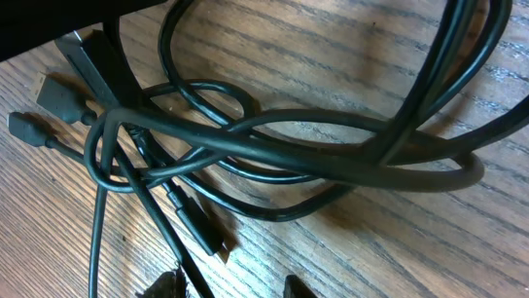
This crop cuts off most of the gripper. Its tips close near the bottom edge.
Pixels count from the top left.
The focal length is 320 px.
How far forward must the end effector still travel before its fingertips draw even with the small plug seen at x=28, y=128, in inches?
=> 3.1 inches
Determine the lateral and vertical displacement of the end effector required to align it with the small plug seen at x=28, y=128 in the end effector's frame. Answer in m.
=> 0.104 meters to the left, then 0.027 meters up
